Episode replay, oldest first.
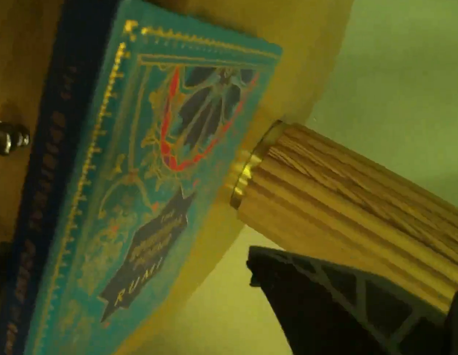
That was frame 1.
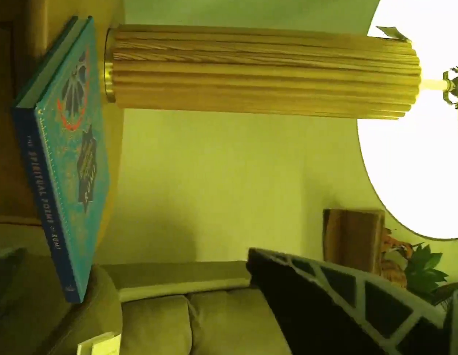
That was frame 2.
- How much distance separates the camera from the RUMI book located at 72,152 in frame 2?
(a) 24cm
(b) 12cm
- a
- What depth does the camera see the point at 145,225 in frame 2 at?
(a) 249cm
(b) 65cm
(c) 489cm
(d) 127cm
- d
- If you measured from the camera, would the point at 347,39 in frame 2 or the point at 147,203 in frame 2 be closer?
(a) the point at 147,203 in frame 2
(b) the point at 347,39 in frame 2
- b
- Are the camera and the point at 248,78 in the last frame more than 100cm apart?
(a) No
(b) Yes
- a
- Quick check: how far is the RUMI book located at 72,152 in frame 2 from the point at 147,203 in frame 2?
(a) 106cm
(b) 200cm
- a
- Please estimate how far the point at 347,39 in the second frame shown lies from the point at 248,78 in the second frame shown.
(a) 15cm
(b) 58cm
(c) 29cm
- a
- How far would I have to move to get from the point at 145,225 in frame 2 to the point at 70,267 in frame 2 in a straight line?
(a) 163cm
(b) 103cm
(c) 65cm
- b
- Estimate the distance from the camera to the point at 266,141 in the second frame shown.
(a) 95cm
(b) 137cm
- b
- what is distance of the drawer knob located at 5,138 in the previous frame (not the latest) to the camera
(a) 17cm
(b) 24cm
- a
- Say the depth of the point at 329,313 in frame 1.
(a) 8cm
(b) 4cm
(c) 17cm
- a
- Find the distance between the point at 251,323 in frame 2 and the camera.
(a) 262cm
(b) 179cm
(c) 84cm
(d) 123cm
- c
